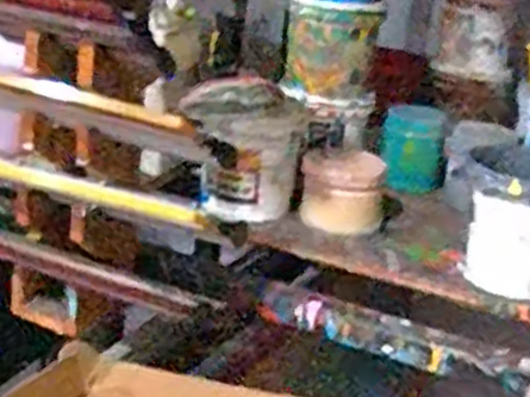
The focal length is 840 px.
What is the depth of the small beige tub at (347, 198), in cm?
96.0
